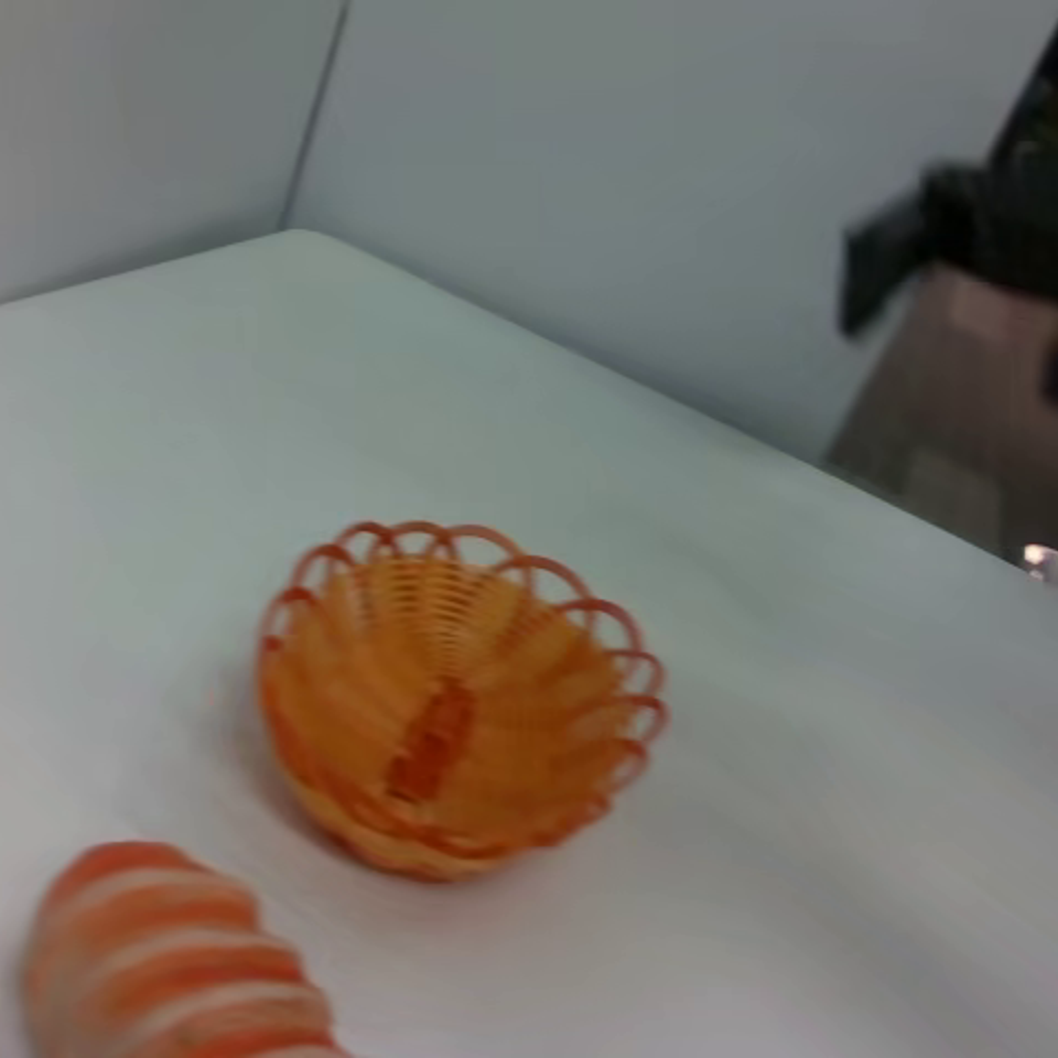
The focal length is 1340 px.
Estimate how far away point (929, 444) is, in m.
2.94
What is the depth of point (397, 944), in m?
0.38
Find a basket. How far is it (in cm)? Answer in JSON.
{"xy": [314, 752], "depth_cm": 39.4}
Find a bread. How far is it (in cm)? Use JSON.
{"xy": [168, 970], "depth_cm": 28.7}
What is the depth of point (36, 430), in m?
0.56
